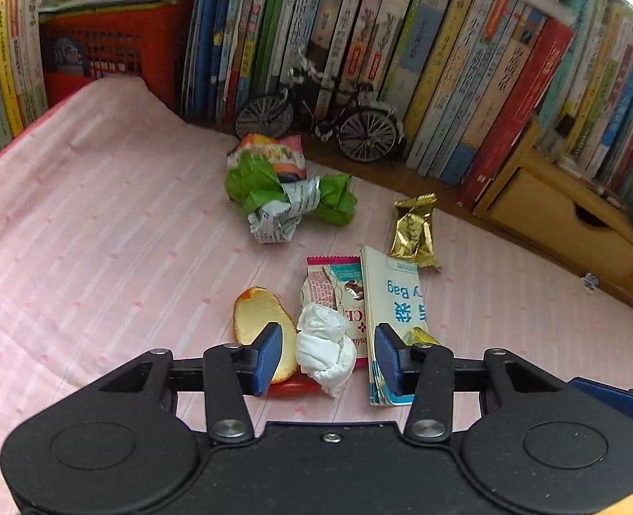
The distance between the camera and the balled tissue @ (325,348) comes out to 19 cm.
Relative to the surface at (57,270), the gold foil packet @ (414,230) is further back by 7 cm.
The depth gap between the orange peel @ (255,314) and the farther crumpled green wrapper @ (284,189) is 5 cm.
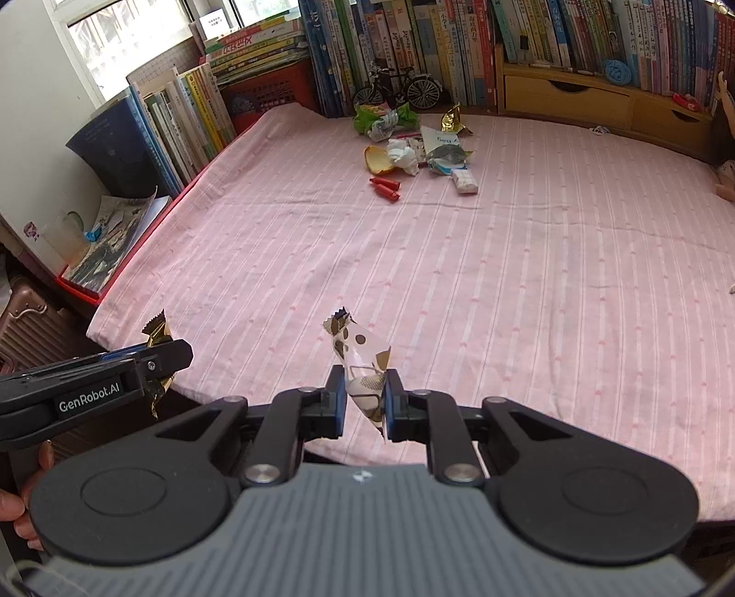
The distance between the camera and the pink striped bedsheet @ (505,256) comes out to 33 cm.
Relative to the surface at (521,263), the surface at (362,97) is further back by 25 cm.
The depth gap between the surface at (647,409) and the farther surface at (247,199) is 31 cm.
